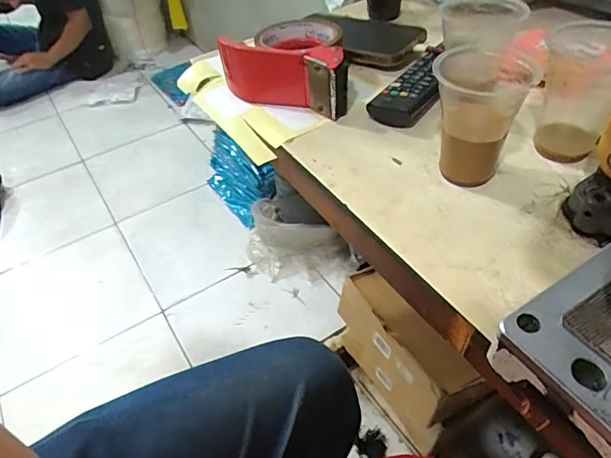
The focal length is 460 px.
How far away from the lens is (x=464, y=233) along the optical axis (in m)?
0.347

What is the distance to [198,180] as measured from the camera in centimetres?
152.1

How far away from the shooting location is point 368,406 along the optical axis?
38.81 inches

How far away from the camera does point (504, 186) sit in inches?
14.66

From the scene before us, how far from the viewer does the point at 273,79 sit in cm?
47.3

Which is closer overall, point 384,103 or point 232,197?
point 384,103

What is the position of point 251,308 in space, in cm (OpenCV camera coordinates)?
(-13.9, 20.5, 119.2)

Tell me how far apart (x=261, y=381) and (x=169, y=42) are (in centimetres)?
221.3

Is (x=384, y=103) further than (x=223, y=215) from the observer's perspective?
No

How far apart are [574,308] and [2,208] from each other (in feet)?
5.623

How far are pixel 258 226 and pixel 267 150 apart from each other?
85.6 cm

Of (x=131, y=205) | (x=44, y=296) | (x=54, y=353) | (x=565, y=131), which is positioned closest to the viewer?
(x=565, y=131)

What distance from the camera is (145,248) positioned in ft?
4.481

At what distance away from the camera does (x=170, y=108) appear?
1830mm

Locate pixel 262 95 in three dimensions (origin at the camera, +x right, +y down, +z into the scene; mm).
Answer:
(-46, -143, 498)

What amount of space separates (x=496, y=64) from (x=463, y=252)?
0.194m

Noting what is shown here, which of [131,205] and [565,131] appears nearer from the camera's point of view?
[565,131]

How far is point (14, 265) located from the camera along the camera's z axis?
1.415 m

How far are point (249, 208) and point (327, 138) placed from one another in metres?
0.977

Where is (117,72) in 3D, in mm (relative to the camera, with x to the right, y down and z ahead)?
(-821, -683, 2027)

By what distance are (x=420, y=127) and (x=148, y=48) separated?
6.082 feet

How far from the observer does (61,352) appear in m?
1.174

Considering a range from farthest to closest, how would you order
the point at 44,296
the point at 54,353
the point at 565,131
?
the point at 44,296 > the point at 54,353 > the point at 565,131
